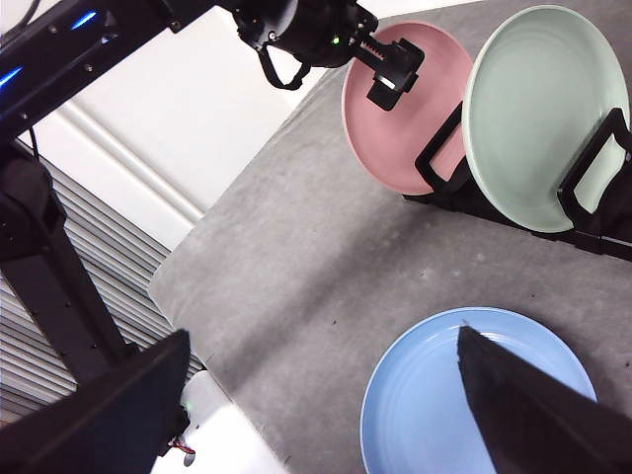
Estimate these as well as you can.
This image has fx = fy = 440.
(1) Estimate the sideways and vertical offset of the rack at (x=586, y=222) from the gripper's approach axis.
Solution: 241mm right, then 66mm down
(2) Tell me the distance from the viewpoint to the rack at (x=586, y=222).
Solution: 412mm
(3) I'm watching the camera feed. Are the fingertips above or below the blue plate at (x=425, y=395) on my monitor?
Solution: above
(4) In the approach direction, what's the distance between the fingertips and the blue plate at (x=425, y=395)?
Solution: 235mm
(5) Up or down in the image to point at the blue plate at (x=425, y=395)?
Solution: down
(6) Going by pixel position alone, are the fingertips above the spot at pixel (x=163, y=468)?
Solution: yes
